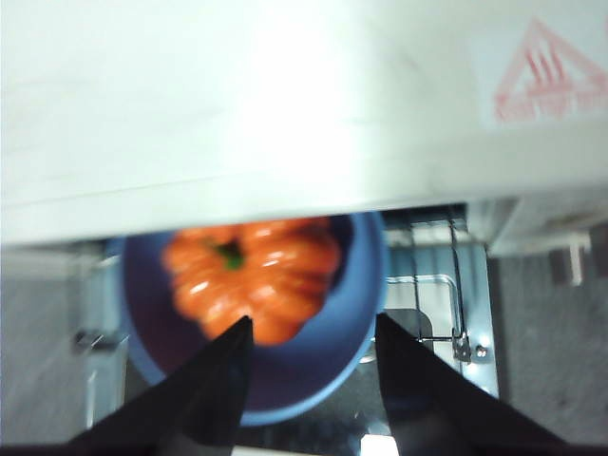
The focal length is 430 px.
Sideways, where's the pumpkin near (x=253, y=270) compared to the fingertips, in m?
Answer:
0.026 m to the left, roughly.
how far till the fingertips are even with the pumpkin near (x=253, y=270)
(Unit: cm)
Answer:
5.8 cm forward.
